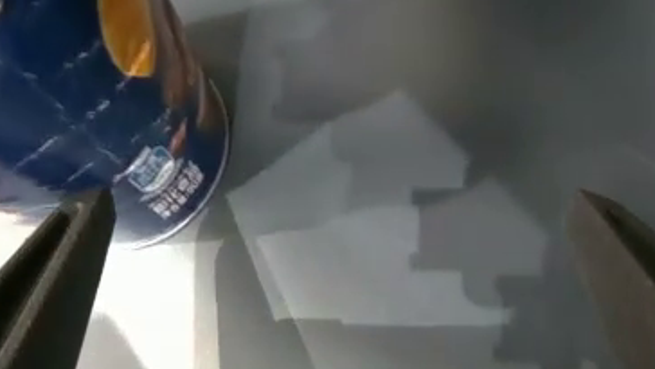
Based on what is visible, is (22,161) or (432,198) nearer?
(22,161)

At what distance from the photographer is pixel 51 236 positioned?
98 millimetres

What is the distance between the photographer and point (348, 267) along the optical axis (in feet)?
0.573

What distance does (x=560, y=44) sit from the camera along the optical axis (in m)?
0.195

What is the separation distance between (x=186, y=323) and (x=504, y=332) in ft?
0.307

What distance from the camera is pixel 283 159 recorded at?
0.185 m

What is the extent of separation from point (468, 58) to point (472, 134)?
0.026 meters

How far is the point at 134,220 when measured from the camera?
0.494 ft

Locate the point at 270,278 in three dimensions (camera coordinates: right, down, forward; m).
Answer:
(-0.017, 0.028, 0.174)

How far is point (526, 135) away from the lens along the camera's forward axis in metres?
0.186

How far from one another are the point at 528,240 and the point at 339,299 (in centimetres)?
5.9

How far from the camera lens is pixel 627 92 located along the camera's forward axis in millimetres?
190

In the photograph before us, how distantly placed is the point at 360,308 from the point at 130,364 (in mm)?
71

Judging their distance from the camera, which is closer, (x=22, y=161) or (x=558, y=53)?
(x=22, y=161)

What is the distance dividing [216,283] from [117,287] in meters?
0.031

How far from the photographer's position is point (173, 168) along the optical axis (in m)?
0.143

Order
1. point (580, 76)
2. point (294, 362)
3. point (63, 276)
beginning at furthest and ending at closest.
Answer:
point (580, 76), point (294, 362), point (63, 276)

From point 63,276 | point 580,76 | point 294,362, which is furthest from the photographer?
point 580,76

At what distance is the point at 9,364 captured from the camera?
0.073m

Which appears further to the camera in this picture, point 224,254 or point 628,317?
point 224,254

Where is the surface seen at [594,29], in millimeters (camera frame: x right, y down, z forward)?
(86, -50, 196)

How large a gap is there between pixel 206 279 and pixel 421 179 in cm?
7.3

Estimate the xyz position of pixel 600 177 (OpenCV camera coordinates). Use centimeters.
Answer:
(8.3, -0.2, 18.2)
